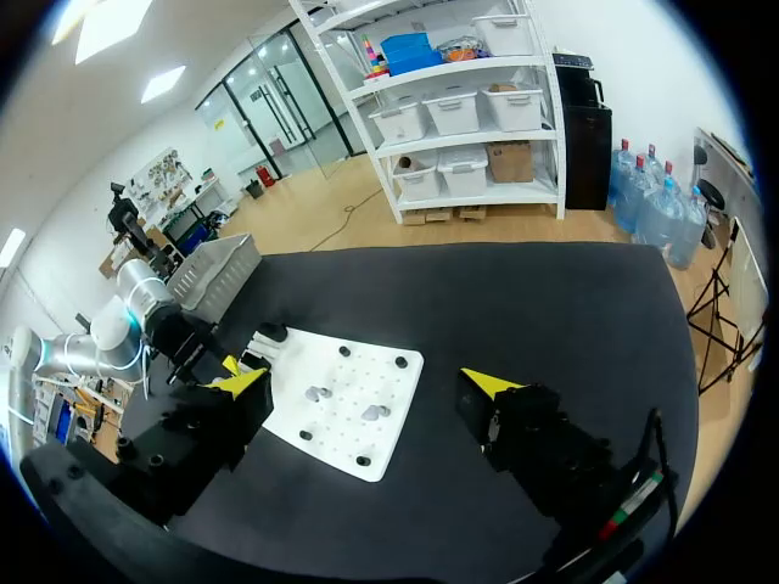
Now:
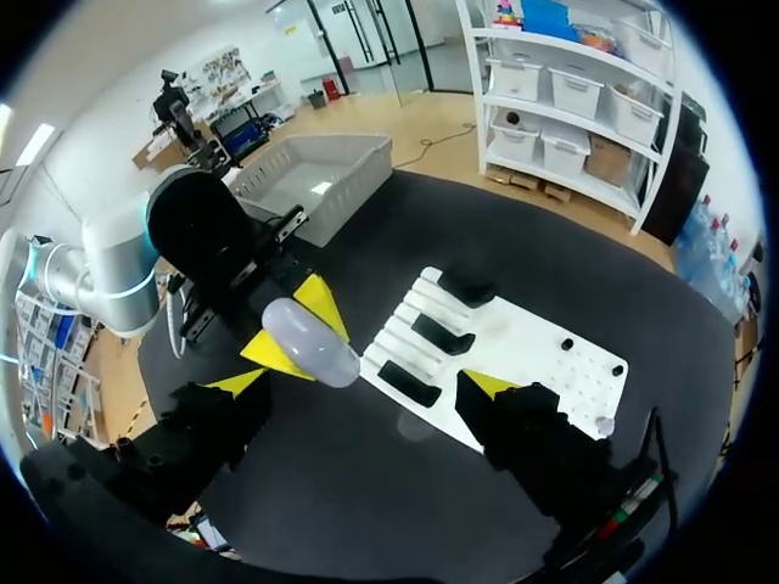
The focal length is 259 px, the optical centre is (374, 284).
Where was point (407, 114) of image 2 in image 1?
[332, 186]
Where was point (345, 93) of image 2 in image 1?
[278, 177]
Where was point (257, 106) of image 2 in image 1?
[201, 206]
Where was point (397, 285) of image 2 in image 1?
[248, 339]
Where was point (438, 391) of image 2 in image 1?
hidden
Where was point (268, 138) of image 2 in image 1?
[216, 235]
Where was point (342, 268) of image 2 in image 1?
[224, 336]
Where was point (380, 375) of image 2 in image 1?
hidden
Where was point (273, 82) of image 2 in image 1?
[212, 179]
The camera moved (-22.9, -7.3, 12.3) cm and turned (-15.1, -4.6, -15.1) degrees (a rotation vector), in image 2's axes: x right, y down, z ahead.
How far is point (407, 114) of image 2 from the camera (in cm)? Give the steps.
Match in image 1: (332, 186)
Lens distortion: too large to triangulate
Depth ≈ 234.6 cm
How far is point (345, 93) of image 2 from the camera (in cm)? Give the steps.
Match in image 1: (278, 177)
Lens distortion: too large to triangulate
Depth ≈ 339.6 cm
